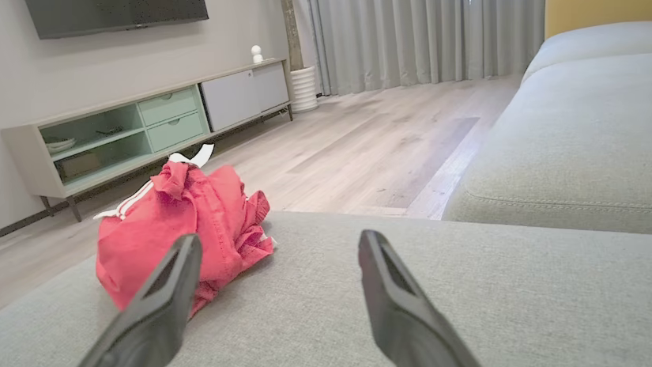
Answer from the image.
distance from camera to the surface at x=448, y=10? 3434 mm.
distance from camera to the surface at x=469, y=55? 3465 mm.
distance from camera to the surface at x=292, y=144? 2469 mm.
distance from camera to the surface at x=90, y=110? 1873 mm.
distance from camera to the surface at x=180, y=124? 2263 mm.
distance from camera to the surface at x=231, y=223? 376 mm.
